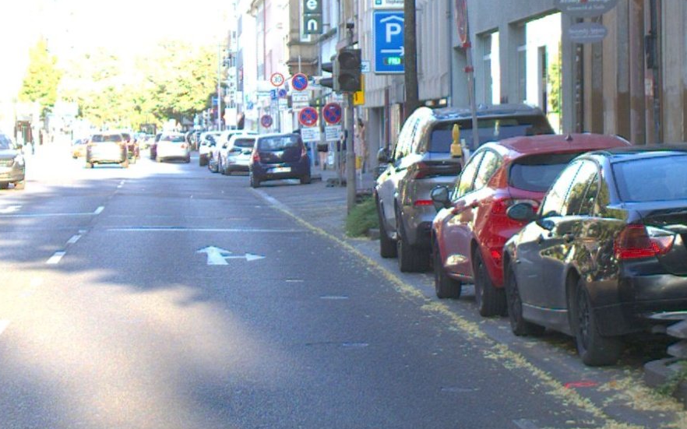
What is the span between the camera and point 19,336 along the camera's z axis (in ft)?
65.4

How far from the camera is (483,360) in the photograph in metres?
18.6

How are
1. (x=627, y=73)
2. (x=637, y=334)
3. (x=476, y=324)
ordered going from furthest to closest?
(x=627, y=73), (x=476, y=324), (x=637, y=334)

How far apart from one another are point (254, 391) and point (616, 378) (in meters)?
2.34

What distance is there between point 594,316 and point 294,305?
20.6 ft

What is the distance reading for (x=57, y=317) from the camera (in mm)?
21826

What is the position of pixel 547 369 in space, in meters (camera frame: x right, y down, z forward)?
(1.36, 1.03, 17.94)

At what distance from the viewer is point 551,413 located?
15207 millimetres

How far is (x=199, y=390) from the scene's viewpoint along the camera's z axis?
16.1m

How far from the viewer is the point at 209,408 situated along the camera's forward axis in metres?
15.1

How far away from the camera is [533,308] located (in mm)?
20343

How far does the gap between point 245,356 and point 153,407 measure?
3.65 meters

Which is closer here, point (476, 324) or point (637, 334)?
point (637, 334)

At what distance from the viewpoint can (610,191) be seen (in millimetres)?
18278

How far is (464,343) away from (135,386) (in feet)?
14.2

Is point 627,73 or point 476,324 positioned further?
point 627,73

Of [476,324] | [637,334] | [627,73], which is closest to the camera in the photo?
[637,334]

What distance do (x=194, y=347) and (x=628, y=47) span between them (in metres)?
22.0

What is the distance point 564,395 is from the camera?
16.2 m

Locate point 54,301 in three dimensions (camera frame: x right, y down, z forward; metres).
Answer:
(-2.59, 0.78, 23.82)

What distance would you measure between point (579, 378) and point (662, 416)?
233 cm

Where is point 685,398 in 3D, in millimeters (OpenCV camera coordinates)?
(1890, 1011, 14923)
